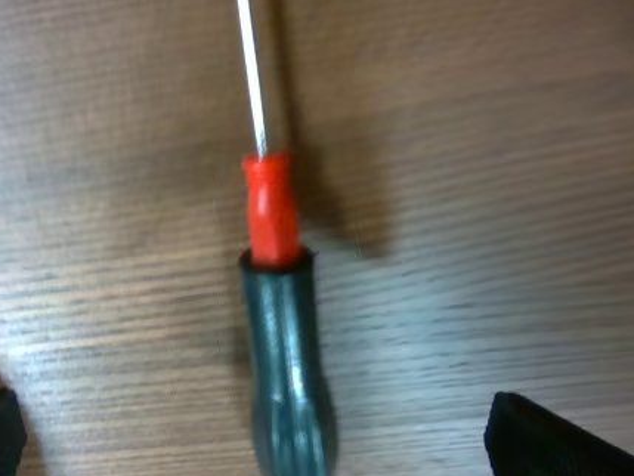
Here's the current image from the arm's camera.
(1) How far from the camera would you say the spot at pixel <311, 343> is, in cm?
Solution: roughly 11.5 centimetres
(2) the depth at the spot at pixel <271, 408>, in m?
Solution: roughly 0.120 metres
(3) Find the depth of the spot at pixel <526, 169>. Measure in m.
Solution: roughly 0.125 metres
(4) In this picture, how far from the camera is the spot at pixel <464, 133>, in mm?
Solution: roughly 119 millimetres
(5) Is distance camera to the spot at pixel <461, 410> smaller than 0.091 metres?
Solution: no
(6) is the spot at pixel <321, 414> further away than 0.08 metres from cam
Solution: yes
